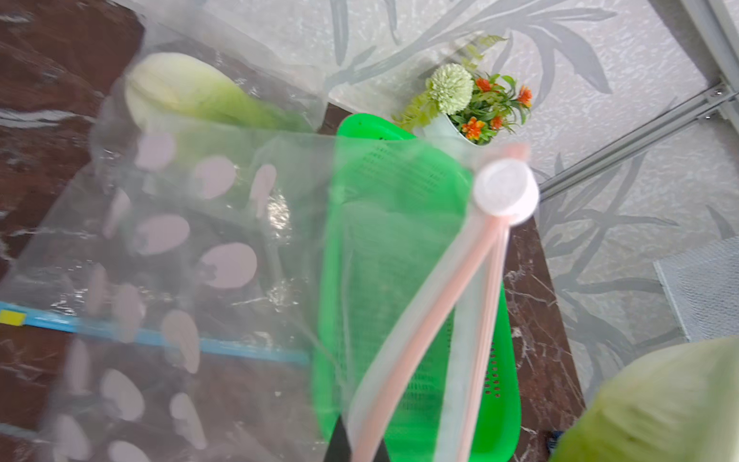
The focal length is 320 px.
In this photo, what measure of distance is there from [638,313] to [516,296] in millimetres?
247

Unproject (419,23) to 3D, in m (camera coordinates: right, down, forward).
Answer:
(0.073, -0.284, 0.490)

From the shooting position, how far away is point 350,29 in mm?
488

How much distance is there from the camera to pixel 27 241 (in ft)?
0.855

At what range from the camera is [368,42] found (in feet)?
1.662

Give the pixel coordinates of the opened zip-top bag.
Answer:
(202,262)

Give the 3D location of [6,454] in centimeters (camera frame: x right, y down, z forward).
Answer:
(-25.6, 14.7, 21.0)

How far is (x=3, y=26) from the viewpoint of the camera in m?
0.317

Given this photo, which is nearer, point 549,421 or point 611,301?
point 549,421

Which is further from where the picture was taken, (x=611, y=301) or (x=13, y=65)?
(x=611, y=301)

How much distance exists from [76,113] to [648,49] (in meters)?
0.797

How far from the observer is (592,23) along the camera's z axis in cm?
50.7

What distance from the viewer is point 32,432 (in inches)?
8.68

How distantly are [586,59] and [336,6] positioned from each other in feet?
1.370

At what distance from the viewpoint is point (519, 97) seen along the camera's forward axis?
49.5 cm

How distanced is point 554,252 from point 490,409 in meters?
0.541

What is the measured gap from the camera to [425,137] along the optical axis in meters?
0.509

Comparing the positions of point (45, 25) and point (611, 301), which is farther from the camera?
point (611, 301)
